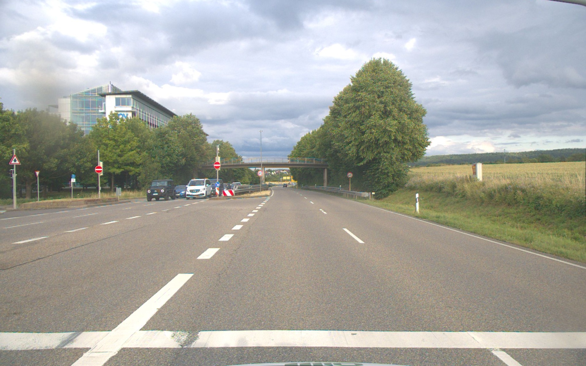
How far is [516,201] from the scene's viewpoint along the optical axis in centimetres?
2254

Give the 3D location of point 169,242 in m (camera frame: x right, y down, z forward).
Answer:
(-3.25, 1.51, 12.49)

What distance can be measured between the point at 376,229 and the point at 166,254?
7.88 metres

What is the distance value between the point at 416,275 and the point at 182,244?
20.6 feet

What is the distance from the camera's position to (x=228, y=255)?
10.3 metres

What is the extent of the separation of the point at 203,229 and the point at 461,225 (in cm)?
901

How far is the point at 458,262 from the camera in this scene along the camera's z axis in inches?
376

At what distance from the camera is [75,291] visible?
6.94 metres

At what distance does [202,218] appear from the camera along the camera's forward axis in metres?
20.7

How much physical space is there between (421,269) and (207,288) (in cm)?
393

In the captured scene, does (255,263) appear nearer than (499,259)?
Yes

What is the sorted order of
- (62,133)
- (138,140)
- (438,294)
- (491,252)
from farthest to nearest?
1. (138,140)
2. (62,133)
3. (491,252)
4. (438,294)

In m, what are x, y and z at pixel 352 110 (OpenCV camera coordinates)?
(5.33, -6.43, 47.95)

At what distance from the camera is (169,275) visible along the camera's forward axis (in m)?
8.03

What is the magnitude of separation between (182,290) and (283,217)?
47.4 feet

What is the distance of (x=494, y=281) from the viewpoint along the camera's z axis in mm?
7779

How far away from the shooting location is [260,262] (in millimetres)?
9447

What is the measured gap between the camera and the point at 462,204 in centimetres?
2856

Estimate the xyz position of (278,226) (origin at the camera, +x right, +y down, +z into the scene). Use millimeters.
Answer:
(-660, 1533, 17014)

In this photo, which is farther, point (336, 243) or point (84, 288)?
point (336, 243)

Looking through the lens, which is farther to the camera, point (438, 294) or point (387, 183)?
point (387, 183)

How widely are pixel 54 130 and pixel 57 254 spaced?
5422cm

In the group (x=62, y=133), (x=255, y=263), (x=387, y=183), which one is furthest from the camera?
(x=62, y=133)
